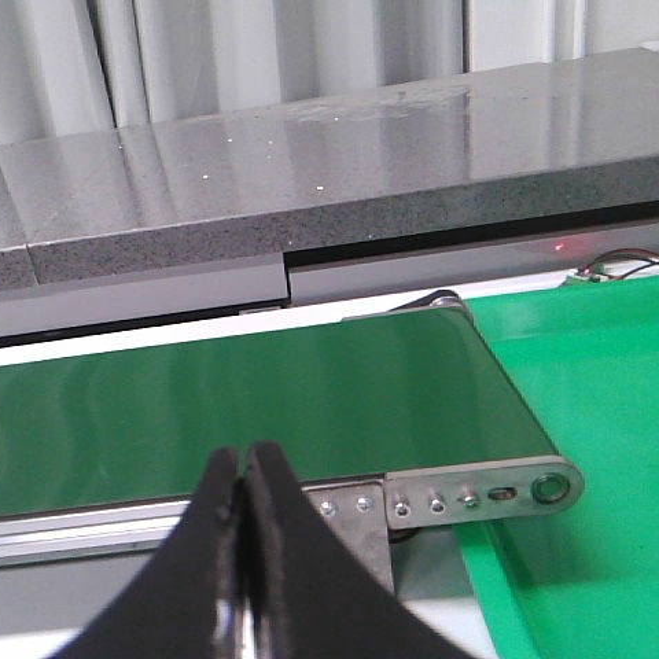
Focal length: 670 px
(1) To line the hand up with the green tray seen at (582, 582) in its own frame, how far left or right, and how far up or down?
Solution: 15.2 cm to the right; 15.1 cm down
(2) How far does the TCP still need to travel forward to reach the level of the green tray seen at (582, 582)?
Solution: approx. 15.0 cm
